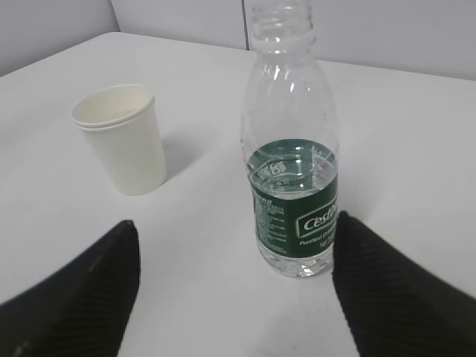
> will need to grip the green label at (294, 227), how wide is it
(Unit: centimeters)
approx. 5.1 centimeters
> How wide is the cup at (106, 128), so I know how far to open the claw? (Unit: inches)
approx. 2.4 inches
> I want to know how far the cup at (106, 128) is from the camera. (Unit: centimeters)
approx. 29.8 centimeters
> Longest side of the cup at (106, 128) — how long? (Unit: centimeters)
approx. 10.5 centimeters
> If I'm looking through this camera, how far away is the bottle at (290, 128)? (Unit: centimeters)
approx. 19.3 centimeters
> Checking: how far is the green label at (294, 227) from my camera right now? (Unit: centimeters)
approx. 22.1 centimeters
